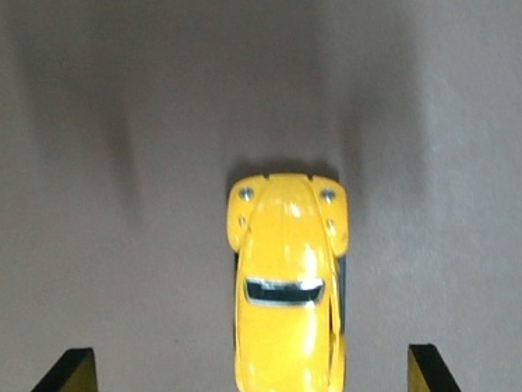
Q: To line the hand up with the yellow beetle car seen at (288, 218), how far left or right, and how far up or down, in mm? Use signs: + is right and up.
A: [+11, +35]
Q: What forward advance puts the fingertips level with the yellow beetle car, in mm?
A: 31
